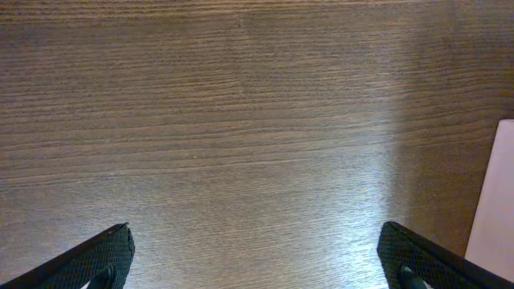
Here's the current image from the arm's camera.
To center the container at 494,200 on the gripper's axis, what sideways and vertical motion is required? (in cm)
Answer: right 18.9; down 5.8
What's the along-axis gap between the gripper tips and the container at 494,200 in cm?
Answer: 9.5
